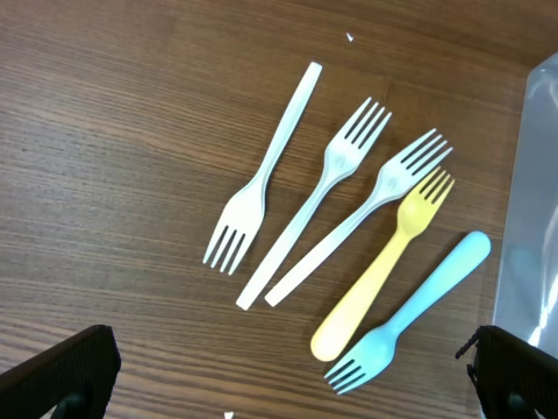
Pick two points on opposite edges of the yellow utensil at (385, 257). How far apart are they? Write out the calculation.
Physical span ≈ 16.4 cm
Edges: (319, 358), (443, 171)
Span in the image = √((443 - 319)² + (358 - 171)²) = 224 px
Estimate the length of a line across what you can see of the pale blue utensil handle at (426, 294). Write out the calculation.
Physical span ≈ 10.0 cm
Edges: (391, 330), (486, 236)
Span in the image = √((486 - 391)² + (330 - 236)²) = 134 px
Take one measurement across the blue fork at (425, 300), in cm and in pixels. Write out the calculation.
Physical span ≈ 15.5 cm
Edges: (336, 390), (488, 238)
Span in the image = √((488 - 336)² + (390 - 238)²) = 215 px
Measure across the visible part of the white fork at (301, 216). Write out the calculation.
Physical span ≈ 17.8 cm
Edges: (241, 307), (377, 104)
Span in the image = √((377 - 241)² + (307 - 104)²) = 244 px
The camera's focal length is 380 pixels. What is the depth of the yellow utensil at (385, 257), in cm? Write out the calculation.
Distance from the camera = focal length × physical span / span in the image = 380 × 16.4 / 224 = 27.8 cm
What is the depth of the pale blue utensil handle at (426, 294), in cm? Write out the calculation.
Distance from the camera = focal length × physical span / span in the image = 380 × 10.0 / 134 = 28.4 cm
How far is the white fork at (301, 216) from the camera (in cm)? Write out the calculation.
Distance from the camera = focal length × physical span / span in the image = 380 × 17.8 / 244 = 27.7 cm
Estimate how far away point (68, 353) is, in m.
0.077
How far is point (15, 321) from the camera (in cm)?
22.5
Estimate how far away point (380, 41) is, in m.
0.296
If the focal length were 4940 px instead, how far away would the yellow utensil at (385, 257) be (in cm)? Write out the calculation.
Distance from the camera = focal length × physical span / span in the image = 4940 × 16.4 / 224 = 361.7 cm
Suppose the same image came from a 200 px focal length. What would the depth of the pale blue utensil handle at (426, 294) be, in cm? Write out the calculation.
Distance from the camera = focal length × physical span / span in the image = 200 × 10.0 / 134 = 14.9 cm
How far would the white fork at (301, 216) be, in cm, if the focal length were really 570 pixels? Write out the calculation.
Distance from the camera = focal length × physical span / span in the image = 570 × 17.8 / 244 = 41.6 cm
